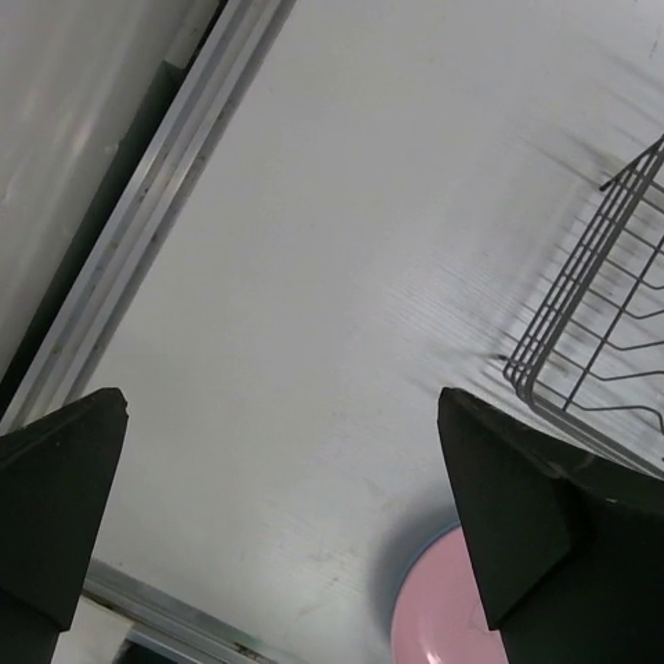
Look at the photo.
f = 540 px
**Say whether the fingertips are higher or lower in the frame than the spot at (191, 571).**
higher

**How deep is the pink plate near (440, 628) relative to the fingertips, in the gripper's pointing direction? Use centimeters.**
1.9

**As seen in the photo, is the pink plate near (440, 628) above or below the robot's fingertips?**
below

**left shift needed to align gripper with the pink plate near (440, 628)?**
no

